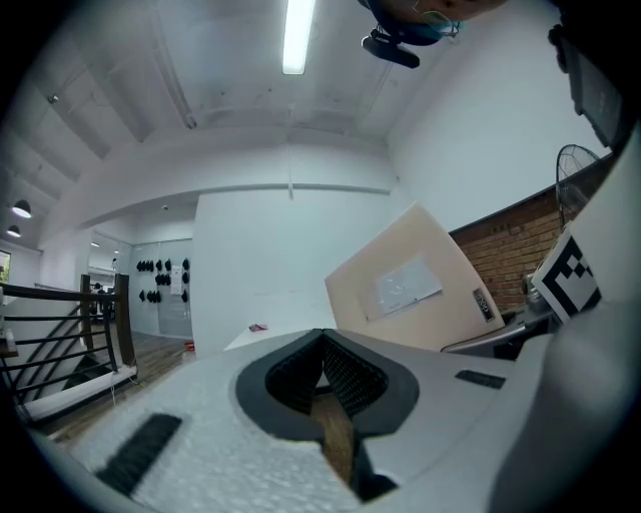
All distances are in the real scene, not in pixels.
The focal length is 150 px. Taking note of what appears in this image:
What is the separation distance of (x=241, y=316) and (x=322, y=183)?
1585mm

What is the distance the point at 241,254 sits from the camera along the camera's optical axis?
1338 mm

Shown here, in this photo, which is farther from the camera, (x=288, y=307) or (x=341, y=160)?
(x=341, y=160)

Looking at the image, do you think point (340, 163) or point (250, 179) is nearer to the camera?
point (250, 179)

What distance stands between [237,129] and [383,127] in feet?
7.066

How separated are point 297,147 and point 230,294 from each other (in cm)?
185.2

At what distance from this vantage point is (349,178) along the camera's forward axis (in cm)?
169.5

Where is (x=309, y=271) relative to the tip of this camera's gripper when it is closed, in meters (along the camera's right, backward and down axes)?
(-0.116, -1.321, 0.096)

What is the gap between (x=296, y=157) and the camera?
163.1 cm

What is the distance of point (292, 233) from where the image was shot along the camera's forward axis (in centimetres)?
147.8

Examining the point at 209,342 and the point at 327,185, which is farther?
the point at 327,185

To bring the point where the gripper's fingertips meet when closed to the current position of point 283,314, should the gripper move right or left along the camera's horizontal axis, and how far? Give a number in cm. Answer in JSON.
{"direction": "left", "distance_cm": 34.7}

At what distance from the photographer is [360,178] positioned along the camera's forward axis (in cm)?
172.9

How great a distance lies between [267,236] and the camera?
4.671ft

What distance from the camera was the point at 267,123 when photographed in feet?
5.489

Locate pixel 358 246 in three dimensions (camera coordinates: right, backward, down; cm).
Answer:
(39.2, -158.2, -9.0)

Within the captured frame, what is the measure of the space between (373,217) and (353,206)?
0.272m

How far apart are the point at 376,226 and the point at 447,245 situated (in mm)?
1632

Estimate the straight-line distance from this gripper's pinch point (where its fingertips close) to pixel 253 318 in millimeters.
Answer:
1384

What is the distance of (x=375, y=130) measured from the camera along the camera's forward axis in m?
1.900

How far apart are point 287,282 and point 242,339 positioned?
0.619 metres

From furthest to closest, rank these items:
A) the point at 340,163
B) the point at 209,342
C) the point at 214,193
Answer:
the point at 340,163
the point at 214,193
the point at 209,342

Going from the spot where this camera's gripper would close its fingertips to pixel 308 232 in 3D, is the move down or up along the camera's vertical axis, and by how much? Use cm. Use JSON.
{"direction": "up", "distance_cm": 28.1}

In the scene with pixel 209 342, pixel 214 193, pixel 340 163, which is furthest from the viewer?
pixel 340 163

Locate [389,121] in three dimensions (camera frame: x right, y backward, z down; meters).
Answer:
(1.032, -1.739, -2.039)

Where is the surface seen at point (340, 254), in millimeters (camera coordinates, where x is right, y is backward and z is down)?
(190, -1523, -4)

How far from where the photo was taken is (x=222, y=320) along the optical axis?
3.861 ft
